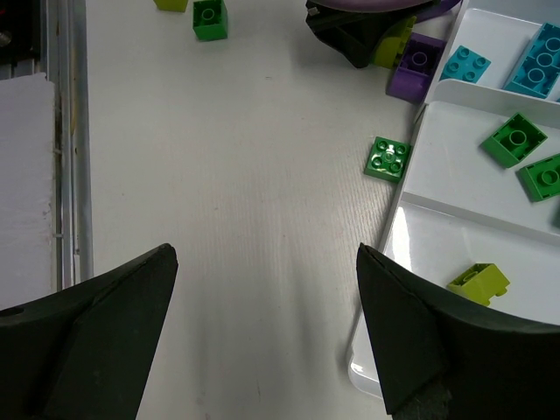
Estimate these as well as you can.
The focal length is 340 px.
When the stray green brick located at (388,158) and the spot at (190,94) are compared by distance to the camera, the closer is the stray green brick located at (388,158).
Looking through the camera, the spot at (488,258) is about 29.2 centimeters away.
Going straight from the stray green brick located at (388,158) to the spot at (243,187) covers 13.7 centimeters.
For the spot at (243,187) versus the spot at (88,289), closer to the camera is the spot at (88,289).
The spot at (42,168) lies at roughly 36.7 centimeters from the camera.
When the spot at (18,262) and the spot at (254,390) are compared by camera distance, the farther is the spot at (18,262).
